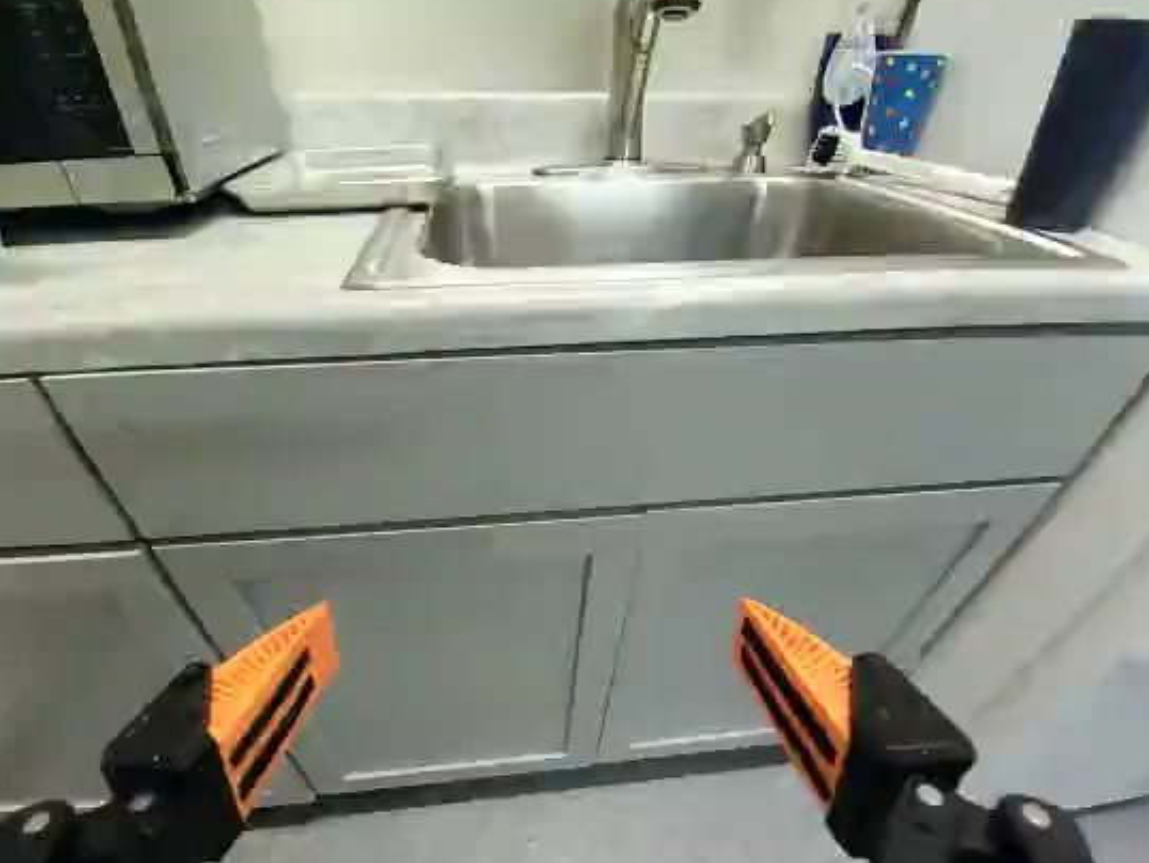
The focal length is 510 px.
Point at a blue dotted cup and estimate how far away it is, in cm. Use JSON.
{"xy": [900, 99], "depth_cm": 66.0}
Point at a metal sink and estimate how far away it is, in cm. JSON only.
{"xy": [680, 225], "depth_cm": 75.0}
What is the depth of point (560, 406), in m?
0.399
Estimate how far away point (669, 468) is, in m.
0.452
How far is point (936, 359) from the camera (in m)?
0.409
